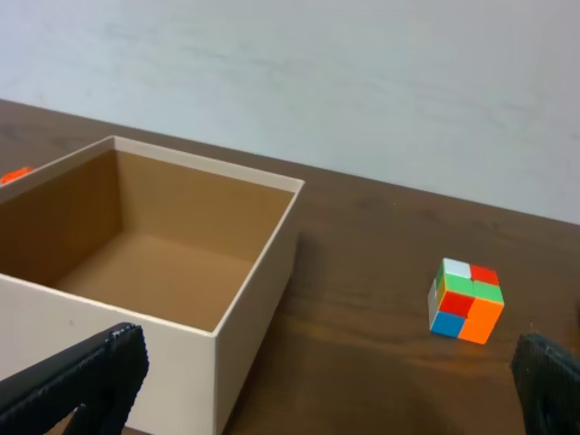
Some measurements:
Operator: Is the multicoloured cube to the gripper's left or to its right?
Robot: Right
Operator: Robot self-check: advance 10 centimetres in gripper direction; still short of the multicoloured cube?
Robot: Yes
